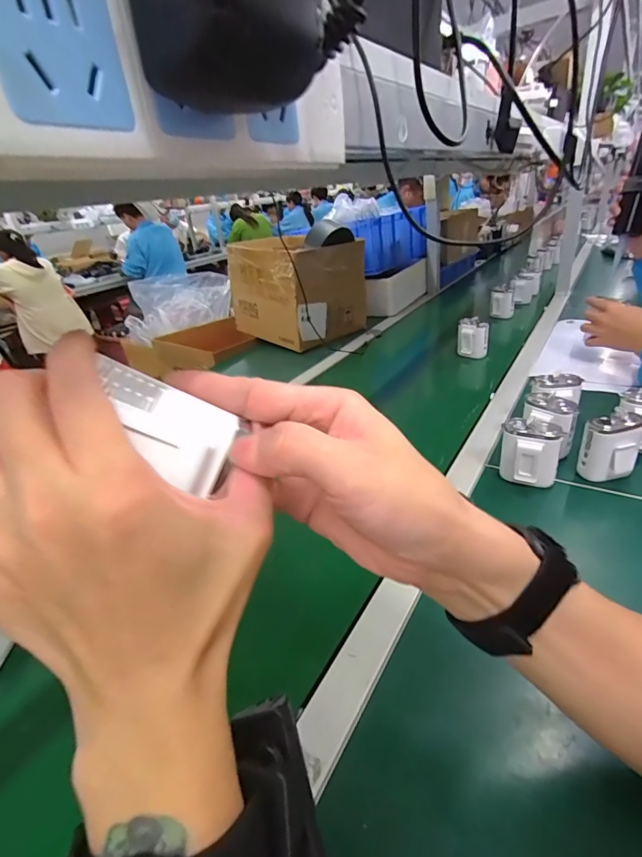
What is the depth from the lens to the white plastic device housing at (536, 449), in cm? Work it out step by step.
Edge pixels: (537, 420), (537, 488)
Actual span across the line of sight ≈ 9.0 cm
Span in the image = 488 − 420 = 68 px
Focal length ≈ 410 px
Depth = focal length × actual span / span in the image = 410 × 9.0 / 68 = 54.3 cm
